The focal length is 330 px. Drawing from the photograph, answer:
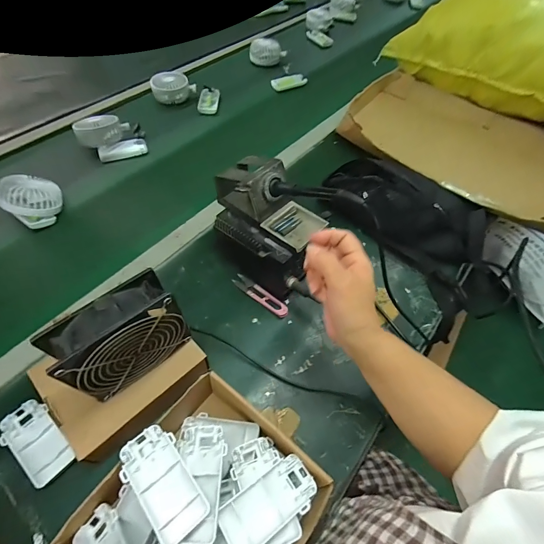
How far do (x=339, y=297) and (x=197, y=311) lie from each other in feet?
0.791

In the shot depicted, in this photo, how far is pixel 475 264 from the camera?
54.1cm

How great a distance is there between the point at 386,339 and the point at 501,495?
15.2 cm

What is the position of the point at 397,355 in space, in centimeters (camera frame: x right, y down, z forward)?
(13.0, 8.6, 33.7)

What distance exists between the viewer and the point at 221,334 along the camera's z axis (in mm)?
472

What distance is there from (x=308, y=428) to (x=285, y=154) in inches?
23.05

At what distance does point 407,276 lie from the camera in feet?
1.796

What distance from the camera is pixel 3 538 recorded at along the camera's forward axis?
333 mm

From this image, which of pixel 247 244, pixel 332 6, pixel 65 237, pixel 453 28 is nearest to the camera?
pixel 247 244

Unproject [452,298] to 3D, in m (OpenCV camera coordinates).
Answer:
(0.288, 0.043, 0.520)

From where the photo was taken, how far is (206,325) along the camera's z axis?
1.570ft

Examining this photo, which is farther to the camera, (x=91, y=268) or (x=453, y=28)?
(x=453, y=28)

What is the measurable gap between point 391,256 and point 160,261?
0.391 meters

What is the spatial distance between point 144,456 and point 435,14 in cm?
102.1

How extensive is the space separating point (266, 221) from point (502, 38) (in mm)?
686

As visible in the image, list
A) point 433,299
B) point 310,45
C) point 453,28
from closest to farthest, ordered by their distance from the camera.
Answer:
point 433,299
point 453,28
point 310,45

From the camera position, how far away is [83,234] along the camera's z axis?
598 mm

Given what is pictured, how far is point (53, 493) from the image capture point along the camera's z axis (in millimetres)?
349

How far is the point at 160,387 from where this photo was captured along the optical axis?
380 millimetres

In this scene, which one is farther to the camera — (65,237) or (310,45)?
(310,45)

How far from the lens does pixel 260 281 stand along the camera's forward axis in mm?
514

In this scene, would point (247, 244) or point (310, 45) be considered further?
point (310, 45)

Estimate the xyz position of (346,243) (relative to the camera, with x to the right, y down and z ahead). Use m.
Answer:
(0.084, -0.031, 0.368)
